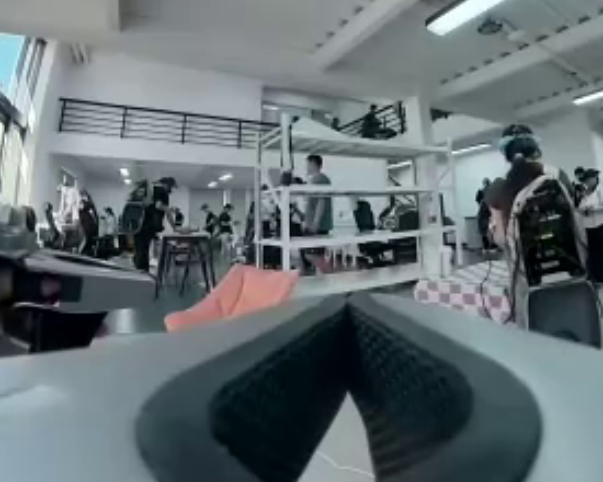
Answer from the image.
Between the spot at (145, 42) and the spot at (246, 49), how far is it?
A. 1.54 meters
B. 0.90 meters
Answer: B. 0.90 meters
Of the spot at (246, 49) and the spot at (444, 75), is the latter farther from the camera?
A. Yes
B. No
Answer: A. Yes
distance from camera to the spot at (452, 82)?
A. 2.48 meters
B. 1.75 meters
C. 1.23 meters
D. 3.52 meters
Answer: D. 3.52 meters
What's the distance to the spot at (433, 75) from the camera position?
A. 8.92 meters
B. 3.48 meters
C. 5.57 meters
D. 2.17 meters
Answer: B. 3.48 meters
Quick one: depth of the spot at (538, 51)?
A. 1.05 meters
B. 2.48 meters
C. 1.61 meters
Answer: B. 2.48 meters
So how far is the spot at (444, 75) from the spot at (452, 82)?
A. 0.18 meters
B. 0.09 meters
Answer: A. 0.18 meters
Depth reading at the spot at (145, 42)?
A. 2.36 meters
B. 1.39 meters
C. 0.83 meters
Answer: A. 2.36 meters
